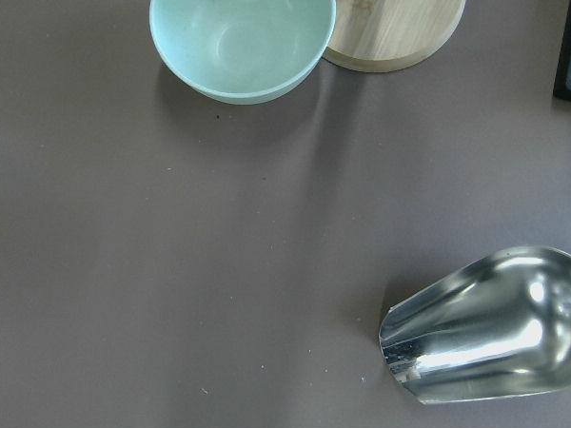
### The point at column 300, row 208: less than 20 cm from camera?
no

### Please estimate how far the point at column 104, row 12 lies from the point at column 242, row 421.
It comes to 35.9 cm.

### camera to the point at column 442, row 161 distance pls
It's 35.3 cm away.

